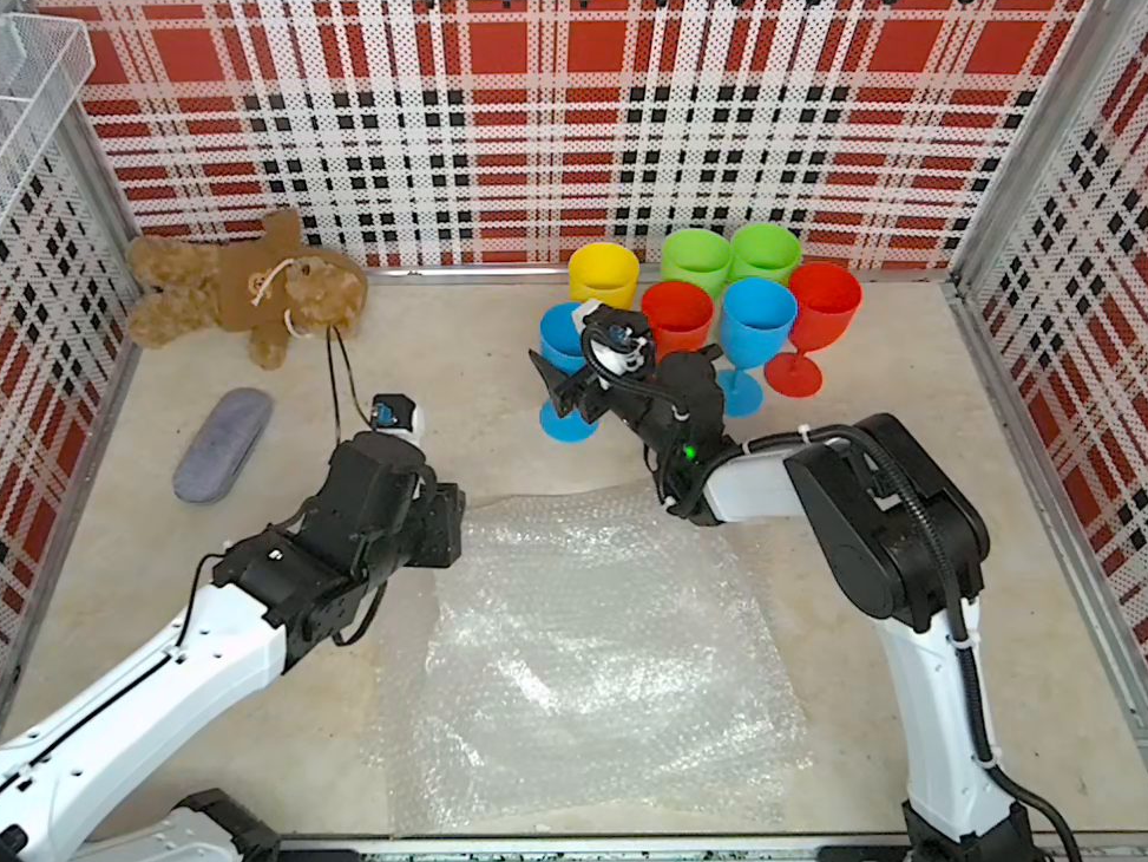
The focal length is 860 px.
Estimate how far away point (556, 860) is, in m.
0.782
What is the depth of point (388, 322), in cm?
119.7
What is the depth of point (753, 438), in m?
0.754
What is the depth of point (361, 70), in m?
1.033
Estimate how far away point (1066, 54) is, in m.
1.002
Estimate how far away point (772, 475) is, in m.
0.700
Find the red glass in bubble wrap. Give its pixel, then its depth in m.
(824, 301), 0.989 m
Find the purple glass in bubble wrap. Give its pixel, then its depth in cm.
(228, 431), 103.5 cm
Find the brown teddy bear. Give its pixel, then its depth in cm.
(276, 289), 111.6 cm
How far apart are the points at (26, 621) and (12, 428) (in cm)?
21.7
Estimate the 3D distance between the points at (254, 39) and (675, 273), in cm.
55.9
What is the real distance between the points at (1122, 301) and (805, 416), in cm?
36.4
